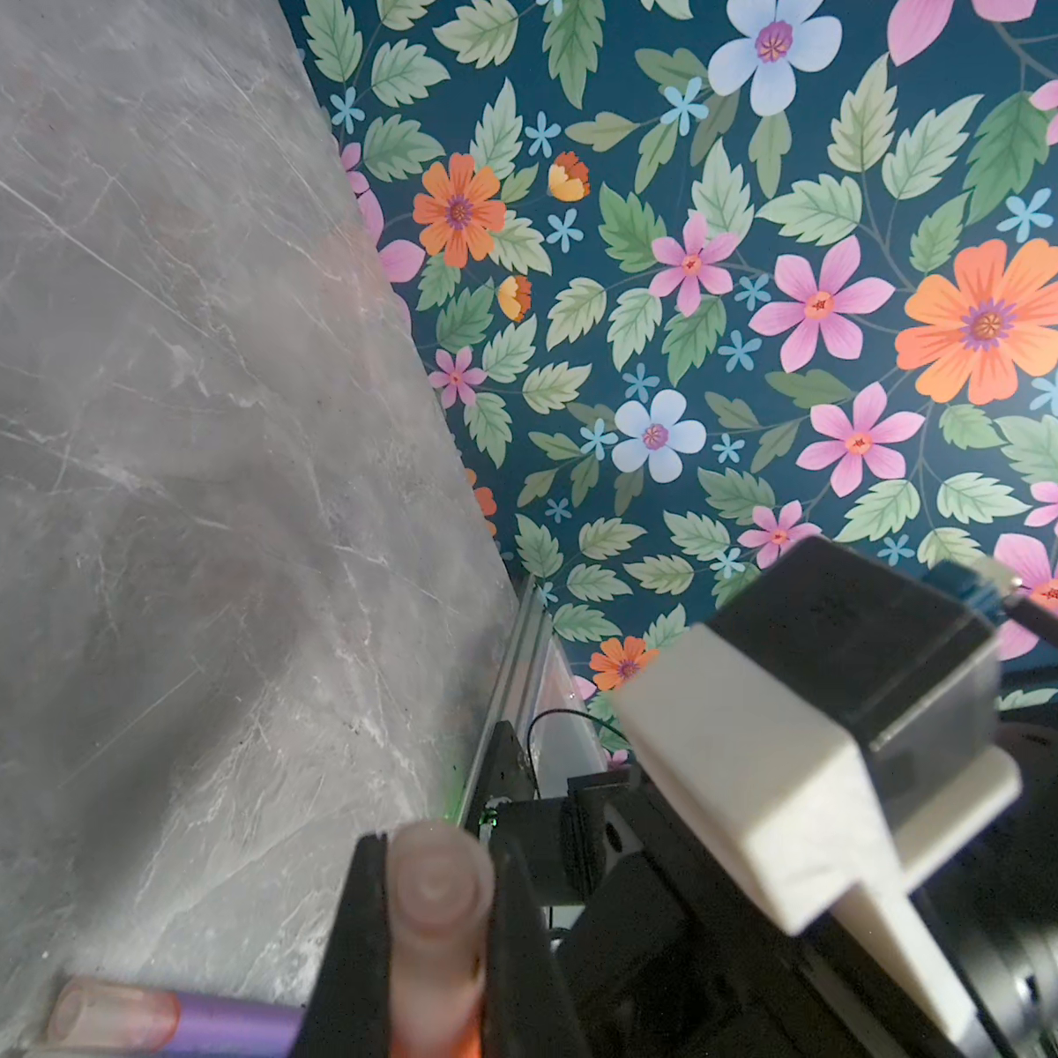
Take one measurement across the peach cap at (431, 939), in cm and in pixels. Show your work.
Actual span ≈ 1.2 cm
Endpoints: (391, 939), (487, 939)
Span in the image = 487 - 391 = 96 px
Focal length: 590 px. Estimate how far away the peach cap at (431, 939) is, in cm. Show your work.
Depth = focal length × actual span / span in the image = 590 × 1.2 / 96 = 7.4 cm
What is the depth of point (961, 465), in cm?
52.5
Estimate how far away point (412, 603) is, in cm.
42.7
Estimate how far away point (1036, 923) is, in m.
0.130
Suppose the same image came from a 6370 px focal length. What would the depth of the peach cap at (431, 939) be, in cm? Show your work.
Depth = focal length × actual span / span in the image = 6370 × 1.2 / 96 = 79.6 cm
